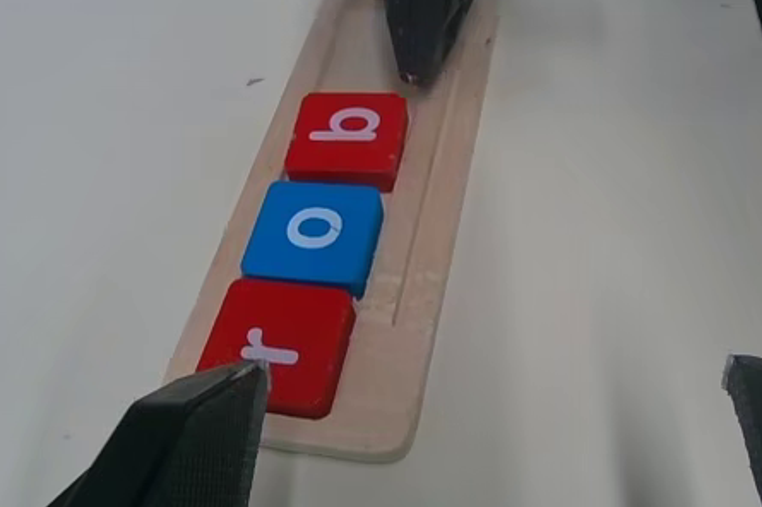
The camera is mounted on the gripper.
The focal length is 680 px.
(1) Does the red block at (348,136) have a width above 20 millimeters?
Solution: Yes.
(2) Compared with 20 millimeters, is the blue block at (317,230) wider?
Solution: Yes.
(3) What camera-frame translation would place the blue block at (317,230) exactly where the wooden tray at (370,423) is (left/right, up/down, forward/back)? Measure in mm. Positive means left and up and forward.
Solution: (-16, -45, -23)
